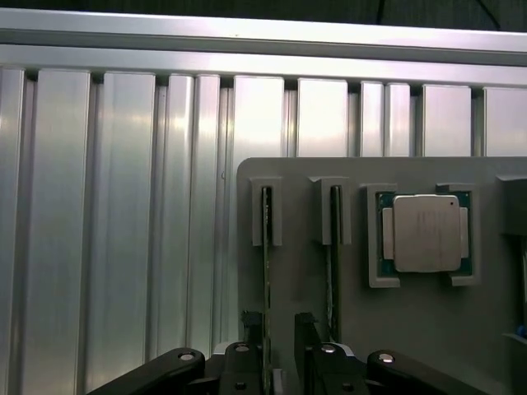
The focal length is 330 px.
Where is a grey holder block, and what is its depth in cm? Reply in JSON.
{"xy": [323, 184], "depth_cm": 17.0}
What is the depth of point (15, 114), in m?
0.194
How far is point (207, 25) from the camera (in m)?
0.200
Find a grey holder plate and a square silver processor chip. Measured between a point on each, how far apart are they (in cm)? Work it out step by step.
Grey holder plate: at (449, 327), depth ≈ 19.1 cm
Square silver processor chip: at (426, 224), depth ≈ 17.9 cm
Difference across the image ≈ 6.5 cm
Depth difference = 19.1 - 17.9 = 1.2 cm
Distance = √(difference across the image² + depth difference²) = √(6.5² + 1.2²) = 6.6 cm
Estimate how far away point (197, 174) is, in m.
0.198
